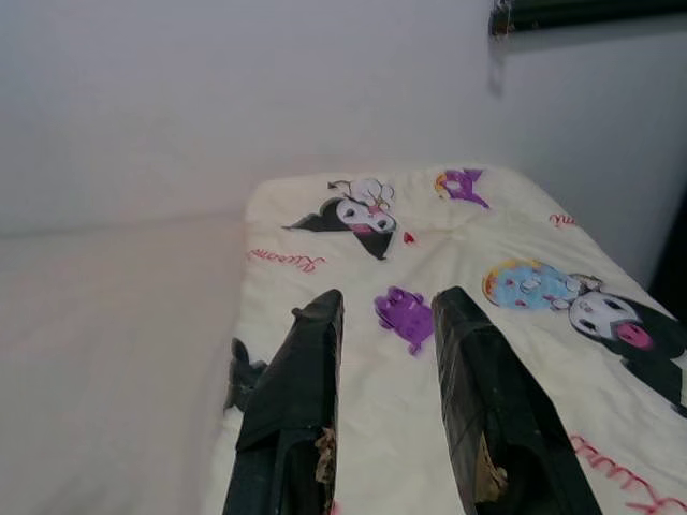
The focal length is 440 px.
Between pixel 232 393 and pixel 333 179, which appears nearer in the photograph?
pixel 232 393

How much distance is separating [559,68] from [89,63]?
92.4cm

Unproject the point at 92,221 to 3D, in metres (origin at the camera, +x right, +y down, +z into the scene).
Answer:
(-0.571, -0.073, 0.989)

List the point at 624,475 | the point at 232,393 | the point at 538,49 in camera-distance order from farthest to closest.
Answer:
the point at 538,49 > the point at 232,393 > the point at 624,475

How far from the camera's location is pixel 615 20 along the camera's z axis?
0.836 m

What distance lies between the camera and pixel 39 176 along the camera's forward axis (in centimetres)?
92.8

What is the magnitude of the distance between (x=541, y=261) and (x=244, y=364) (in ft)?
1.577

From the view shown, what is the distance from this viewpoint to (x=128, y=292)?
0.791 m

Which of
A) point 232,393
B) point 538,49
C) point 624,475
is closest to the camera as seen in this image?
point 624,475

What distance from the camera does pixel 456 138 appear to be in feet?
3.064

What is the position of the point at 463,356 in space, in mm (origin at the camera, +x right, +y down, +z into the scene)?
(22, 19, 79)

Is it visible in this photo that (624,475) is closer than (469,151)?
Yes

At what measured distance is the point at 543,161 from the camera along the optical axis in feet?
3.192

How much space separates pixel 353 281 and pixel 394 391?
0.690ft

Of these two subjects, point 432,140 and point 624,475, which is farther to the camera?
point 432,140

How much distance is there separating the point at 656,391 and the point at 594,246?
315mm

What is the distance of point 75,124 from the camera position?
0.879 metres

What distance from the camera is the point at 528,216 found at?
31.87 inches

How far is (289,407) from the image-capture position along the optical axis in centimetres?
6.7

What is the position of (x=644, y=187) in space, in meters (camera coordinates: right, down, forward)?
(0.711, -0.157, 1.023)

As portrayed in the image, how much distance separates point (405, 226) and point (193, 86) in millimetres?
496

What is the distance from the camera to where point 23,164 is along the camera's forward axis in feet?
3.002

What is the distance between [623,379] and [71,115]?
40.78 inches
